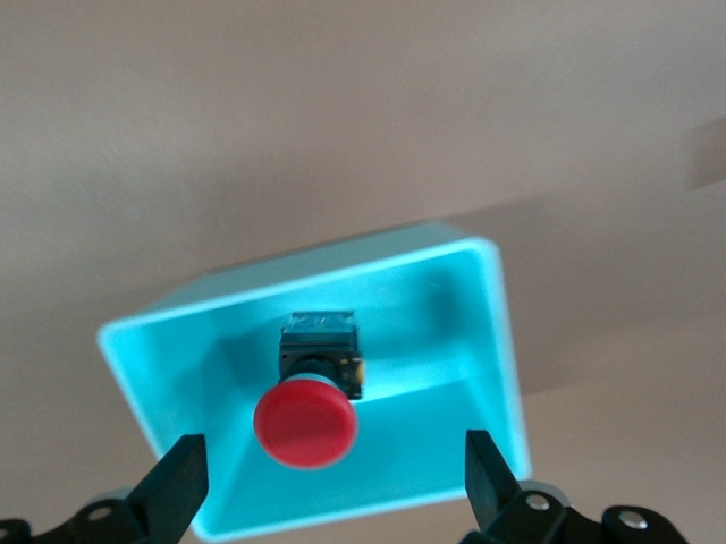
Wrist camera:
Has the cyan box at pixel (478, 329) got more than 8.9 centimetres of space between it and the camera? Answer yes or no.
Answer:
Yes
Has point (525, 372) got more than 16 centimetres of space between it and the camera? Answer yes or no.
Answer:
Yes
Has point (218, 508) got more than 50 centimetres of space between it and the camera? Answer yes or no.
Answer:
No
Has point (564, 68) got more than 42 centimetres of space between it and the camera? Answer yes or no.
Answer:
No
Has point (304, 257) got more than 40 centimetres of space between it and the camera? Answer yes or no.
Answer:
No
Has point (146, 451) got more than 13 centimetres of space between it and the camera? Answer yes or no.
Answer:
Yes
